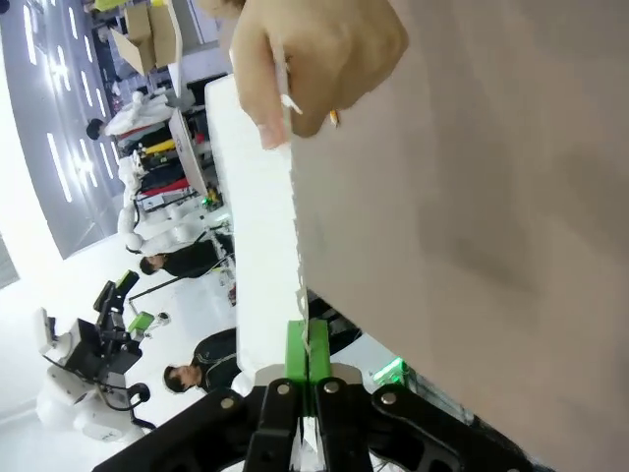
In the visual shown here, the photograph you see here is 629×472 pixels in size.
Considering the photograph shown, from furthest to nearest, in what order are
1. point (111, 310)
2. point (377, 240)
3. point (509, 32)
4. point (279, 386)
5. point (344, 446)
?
1. point (111, 310)
2. point (377, 240)
3. point (509, 32)
4. point (279, 386)
5. point (344, 446)

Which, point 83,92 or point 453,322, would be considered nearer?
point 453,322

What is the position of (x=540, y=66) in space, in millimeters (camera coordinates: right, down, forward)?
(131, -104, 160)

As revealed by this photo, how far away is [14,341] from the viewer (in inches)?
85.27

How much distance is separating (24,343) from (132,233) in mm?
1616

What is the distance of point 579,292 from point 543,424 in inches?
6.07

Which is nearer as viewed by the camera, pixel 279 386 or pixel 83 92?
pixel 279 386

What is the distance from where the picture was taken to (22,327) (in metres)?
2.250

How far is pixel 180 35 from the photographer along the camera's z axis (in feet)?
3.862

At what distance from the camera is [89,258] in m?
2.786

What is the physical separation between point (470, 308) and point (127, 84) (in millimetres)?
4776

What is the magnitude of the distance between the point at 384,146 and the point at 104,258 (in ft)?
10.431

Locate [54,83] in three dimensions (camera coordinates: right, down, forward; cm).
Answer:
(-321.3, -200.3, 323.4)

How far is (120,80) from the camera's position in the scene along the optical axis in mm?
3721

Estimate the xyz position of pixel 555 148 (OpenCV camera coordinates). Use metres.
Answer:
(0.146, -0.058, 0.176)

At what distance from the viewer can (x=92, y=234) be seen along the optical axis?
3.612 metres

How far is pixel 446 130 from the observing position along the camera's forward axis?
256 mm

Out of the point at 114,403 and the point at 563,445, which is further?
the point at 114,403

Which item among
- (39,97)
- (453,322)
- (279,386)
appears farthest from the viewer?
(39,97)

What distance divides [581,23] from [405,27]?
0.483 feet

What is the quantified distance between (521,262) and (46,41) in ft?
17.231

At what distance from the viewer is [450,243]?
30.7cm

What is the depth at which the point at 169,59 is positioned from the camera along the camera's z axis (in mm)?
1287
